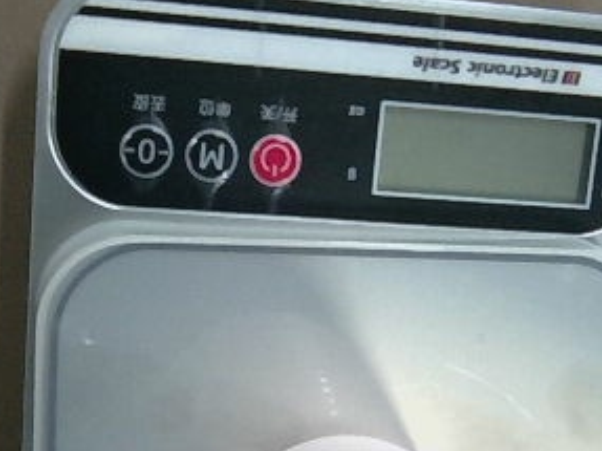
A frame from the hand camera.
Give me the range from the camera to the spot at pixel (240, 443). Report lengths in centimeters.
21.4 cm

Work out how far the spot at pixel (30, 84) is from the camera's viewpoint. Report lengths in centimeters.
22.9 cm

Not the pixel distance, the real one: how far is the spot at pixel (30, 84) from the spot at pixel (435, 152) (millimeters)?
96 mm

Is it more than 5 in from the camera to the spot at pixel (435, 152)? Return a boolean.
true

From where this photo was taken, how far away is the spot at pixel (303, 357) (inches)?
8.5 in

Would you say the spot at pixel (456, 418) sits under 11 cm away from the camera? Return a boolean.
false

